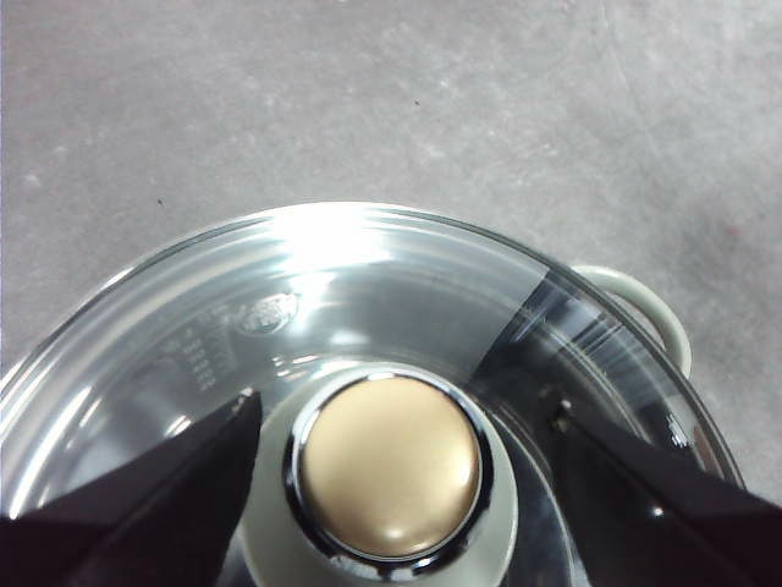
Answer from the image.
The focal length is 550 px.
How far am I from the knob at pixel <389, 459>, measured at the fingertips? 1.6cm
